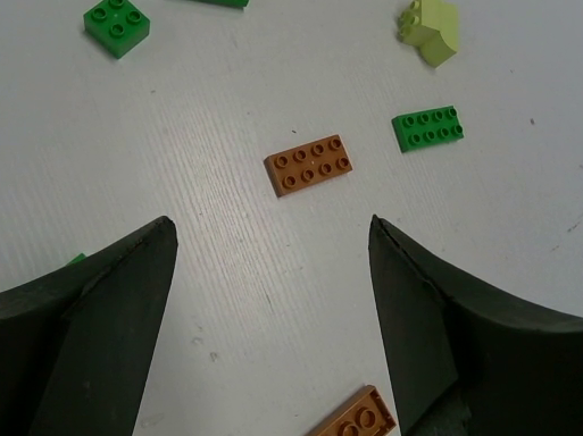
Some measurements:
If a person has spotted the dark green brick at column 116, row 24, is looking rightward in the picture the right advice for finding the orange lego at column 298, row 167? yes
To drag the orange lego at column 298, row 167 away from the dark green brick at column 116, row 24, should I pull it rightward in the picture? yes
